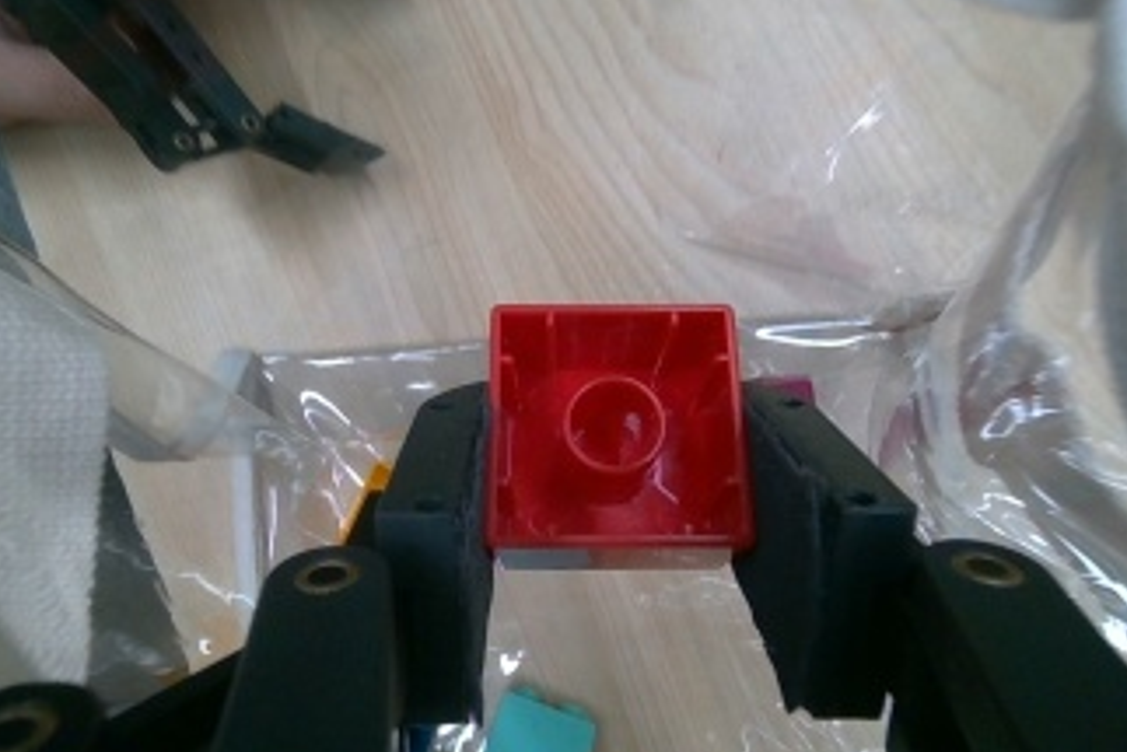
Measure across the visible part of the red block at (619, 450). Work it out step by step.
Real size ≈ 3.3 cm
Endpoints: (619, 309), (619, 564)
Size in the image = 564 − 309 = 255 px
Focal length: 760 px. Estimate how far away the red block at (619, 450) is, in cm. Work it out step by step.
Distance from the camera = focal length × real size ÷ size in the image = 760 × 3.3 ÷ 255 = 9.8 cm
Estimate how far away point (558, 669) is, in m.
0.256
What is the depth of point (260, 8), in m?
0.296
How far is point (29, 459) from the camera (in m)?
0.134
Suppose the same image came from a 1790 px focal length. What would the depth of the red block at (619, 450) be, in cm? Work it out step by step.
Distance from the camera = focal length × real size ÷ size in the image = 1790 × 3.3 ÷ 255 = 23.2 cm
